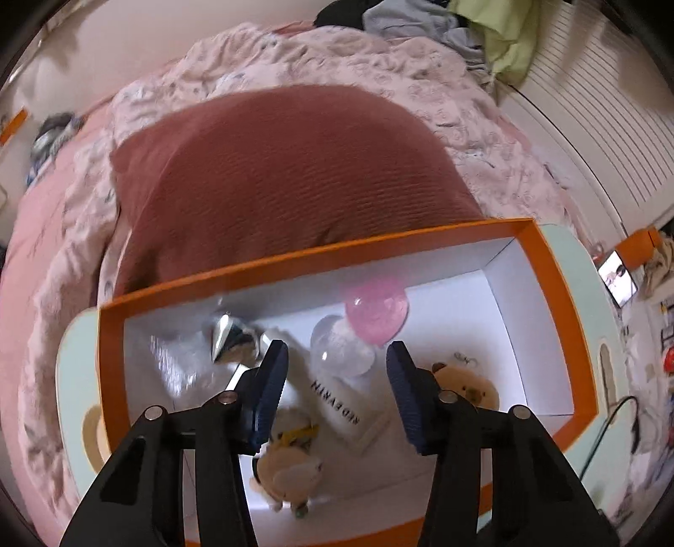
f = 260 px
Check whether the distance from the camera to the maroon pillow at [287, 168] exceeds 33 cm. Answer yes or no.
No

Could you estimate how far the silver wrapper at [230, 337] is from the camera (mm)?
127 mm

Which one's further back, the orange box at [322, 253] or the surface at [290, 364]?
The surface at [290, 364]

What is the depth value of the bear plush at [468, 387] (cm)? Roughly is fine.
12 cm

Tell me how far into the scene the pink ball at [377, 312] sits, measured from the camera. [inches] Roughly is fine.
6 in

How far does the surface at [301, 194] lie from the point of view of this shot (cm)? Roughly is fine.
15 cm

